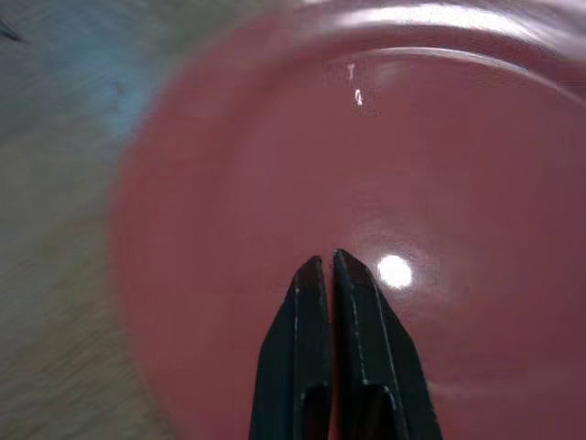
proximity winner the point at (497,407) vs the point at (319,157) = the point at (497,407)
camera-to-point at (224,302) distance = 11 cm
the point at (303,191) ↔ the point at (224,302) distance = 4 cm
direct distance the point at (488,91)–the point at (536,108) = 2 cm
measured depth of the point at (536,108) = 14 cm
